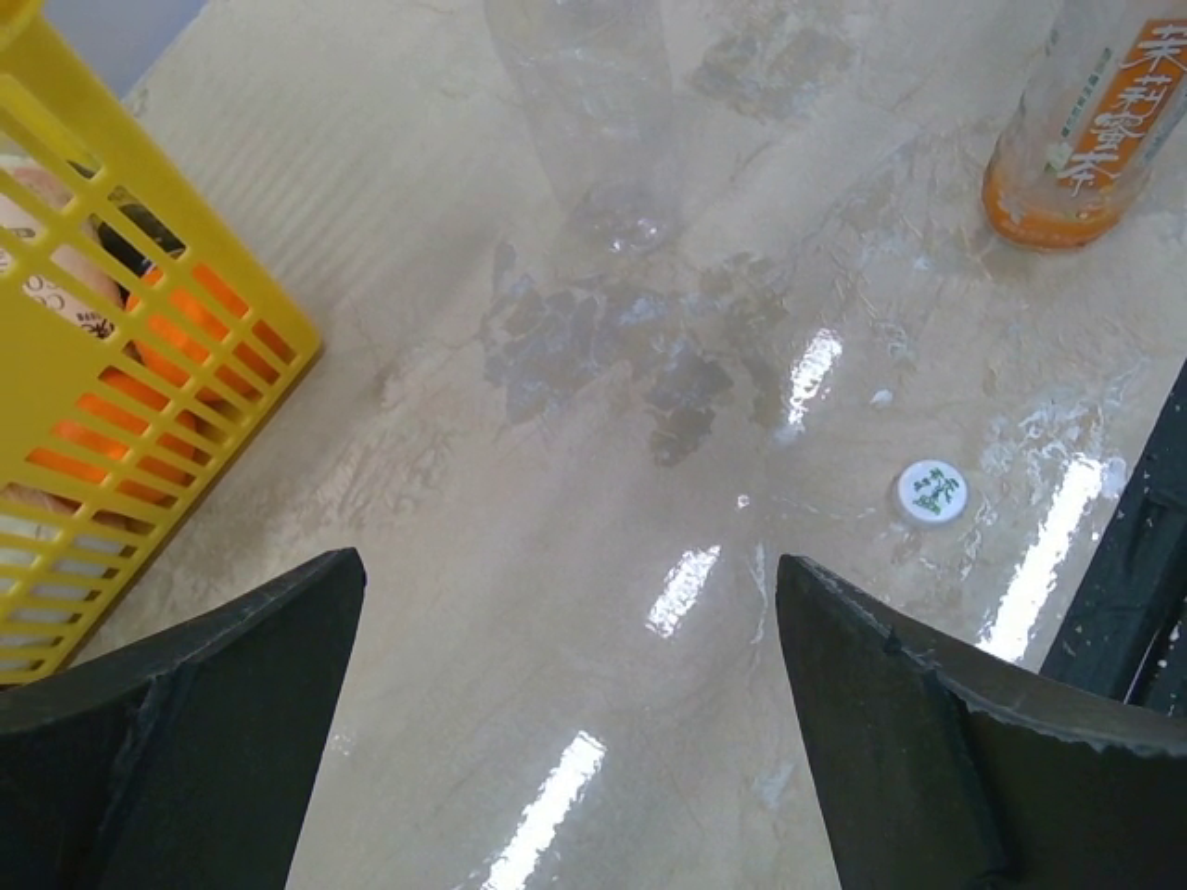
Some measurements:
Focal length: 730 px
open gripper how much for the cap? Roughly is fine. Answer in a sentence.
The cap is roughly 3 cm across.
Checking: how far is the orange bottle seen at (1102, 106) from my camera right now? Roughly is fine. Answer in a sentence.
The distance between the lens and the orange bottle seen at (1102, 106) is 27 cm.
